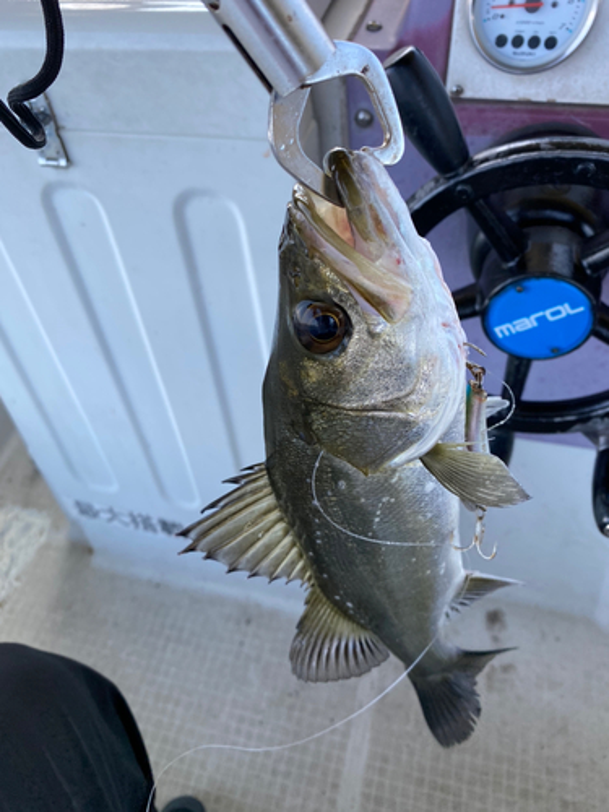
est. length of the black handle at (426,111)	84 mm
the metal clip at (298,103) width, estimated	56 mm
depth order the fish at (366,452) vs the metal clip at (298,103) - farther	The fish
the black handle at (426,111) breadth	34 mm
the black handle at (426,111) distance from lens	514 mm
